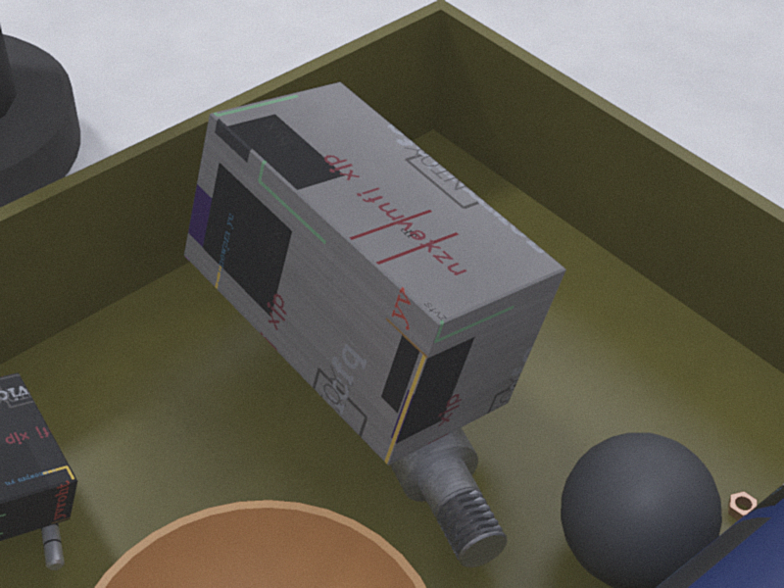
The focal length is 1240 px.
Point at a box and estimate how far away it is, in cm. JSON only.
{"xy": [367, 266], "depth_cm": 42.0}
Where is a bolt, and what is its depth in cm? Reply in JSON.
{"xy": [453, 497], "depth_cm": 45.2}
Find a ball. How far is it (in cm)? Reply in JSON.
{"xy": [639, 510], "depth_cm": 41.8}
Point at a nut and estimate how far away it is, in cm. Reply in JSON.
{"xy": [742, 500], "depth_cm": 48.1}
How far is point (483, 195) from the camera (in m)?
0.608
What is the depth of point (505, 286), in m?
0.425
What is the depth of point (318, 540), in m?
0.430
